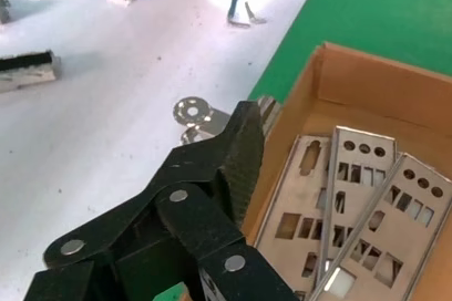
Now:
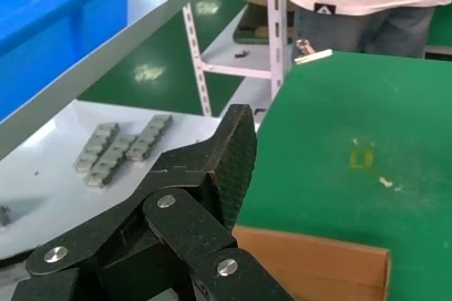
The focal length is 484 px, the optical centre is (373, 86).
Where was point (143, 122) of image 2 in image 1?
out of view
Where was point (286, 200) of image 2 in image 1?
[383, 35]
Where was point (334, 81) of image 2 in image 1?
out of view
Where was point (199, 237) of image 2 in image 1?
on the gripper
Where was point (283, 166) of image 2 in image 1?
out of view
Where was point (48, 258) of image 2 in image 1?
on the gripper
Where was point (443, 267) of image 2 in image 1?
out of view
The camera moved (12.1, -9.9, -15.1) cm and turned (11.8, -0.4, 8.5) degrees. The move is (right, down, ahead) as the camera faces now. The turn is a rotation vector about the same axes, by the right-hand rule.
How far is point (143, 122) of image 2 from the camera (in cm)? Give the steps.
Same point in image 1: out of view, so can't triangulate
Estimated depth ≈ 89.5 cm
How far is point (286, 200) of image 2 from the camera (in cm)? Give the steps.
Same point in image 1: (383, 35)
Lens distortion: small
Without the rotation = (383, 35) rotated by (-11.8, 0.4, -8.5) degrees = (386, 133)
Disparity in x = 386 - 286 = 100 px
Pixels from centre = 386 - 373 = 13 px
Depth = (focal length · move right - pixels from centre · move ahead) / disparity = (484 · 12.1 - 13 · (-15.1)) / 100 = (5856.4 - (-196.3)) / 100 = 6052.7 / 100 = 60.5 cm
